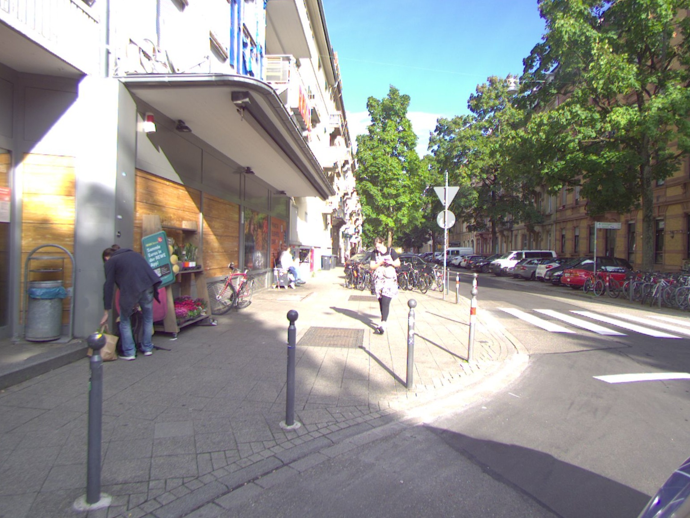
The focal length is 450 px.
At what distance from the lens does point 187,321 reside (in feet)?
23.2

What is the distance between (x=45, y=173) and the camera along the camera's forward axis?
18.7ft

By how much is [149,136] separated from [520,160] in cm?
1868

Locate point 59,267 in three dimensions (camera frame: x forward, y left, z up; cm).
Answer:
(555, 362, -10)

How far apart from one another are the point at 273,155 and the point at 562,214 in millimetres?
35393

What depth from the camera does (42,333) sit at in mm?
5324

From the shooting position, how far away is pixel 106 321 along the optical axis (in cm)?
535

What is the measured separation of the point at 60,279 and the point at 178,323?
1732mm

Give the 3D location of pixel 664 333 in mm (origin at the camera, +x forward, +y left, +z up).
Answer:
(9012, -6277, -1404)

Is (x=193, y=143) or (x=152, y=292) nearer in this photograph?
(x=152, y=292)

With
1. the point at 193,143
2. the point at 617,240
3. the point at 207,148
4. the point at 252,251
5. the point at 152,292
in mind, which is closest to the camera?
the point at 152,292

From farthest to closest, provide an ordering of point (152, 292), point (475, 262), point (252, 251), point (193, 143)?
point (475, 262), point (252, 251), point (193, 143), point (152, 292)

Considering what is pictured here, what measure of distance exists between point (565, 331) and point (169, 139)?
8.12 meters

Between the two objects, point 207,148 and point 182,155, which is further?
point 207,148

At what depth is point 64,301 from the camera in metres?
5.81

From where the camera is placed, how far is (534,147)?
22.2 m

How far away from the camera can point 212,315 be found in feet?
28.8

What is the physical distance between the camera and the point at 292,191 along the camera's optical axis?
56.6 feet

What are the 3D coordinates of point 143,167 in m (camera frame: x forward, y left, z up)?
(6.65, 3.05, 1.33)

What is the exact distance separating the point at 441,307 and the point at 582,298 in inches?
293

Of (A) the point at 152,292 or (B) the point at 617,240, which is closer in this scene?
(A) the point at 152,292

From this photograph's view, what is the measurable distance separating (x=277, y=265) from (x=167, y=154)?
27.3 ft

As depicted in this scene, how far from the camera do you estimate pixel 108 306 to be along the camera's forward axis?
5.25 meters
